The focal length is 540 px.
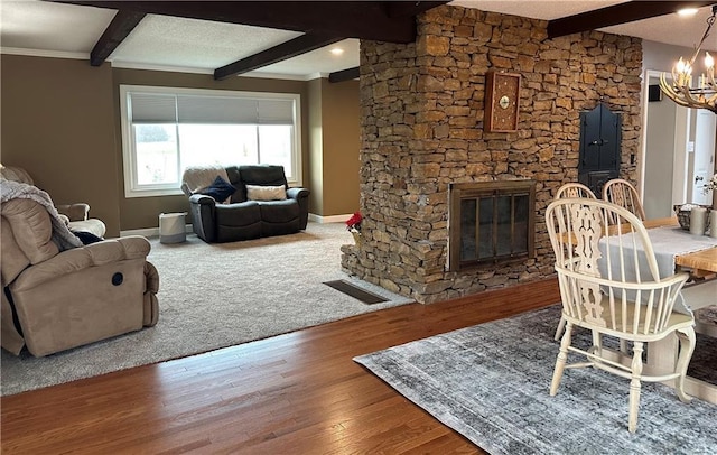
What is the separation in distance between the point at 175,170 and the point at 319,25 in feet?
15.2

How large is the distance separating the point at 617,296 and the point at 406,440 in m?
1.40

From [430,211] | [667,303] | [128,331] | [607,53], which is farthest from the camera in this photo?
[607,53]

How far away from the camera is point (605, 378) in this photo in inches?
111

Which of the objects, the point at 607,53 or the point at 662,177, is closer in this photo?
the point at 607,53

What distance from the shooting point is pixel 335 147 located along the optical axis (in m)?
8.47

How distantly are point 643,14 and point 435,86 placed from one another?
1581mm

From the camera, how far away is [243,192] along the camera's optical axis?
25.2ft

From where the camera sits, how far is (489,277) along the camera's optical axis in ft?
15.2

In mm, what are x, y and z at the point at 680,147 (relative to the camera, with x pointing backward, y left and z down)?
(-6320, -3761, -935)

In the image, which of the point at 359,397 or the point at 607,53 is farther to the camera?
the point at 607,53

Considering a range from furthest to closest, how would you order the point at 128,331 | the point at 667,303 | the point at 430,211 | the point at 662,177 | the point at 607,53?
the point at 662,177 > the point at 607,53 > the point at 430,211 > the point at 128,331 > the point at 667,303

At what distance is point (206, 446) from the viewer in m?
2.23

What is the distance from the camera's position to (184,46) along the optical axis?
5.89m

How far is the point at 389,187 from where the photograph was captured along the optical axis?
454 centimetres

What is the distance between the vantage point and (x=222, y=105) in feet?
25.9

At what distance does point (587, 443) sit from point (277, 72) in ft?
22.9

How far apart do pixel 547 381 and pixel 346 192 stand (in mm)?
6213

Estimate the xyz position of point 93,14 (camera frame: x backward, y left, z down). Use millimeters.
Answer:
(-4520, 2212, -1782)

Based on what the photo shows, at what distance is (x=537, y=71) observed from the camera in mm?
4668

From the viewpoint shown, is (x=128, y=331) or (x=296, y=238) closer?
(x=128, y=331)

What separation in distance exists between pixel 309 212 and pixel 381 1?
5144mm

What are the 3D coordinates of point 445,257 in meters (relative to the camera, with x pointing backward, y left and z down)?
(-4.32, -0.69, 0.24)
